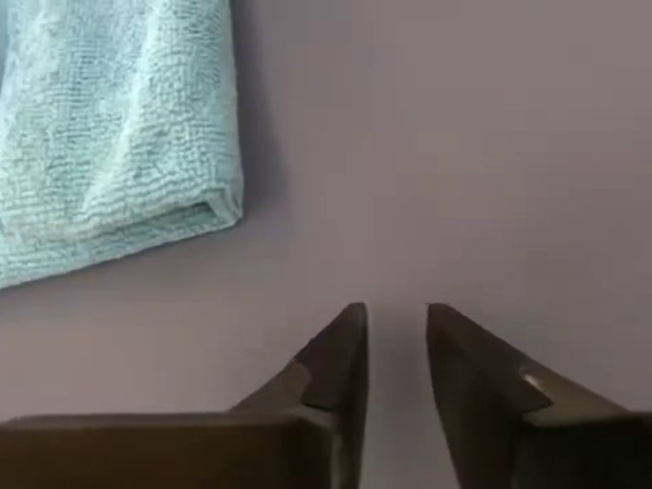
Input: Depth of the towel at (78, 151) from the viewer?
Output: 12.9 cm
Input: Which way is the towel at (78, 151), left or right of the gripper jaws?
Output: left
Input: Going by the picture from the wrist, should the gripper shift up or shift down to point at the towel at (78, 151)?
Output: up
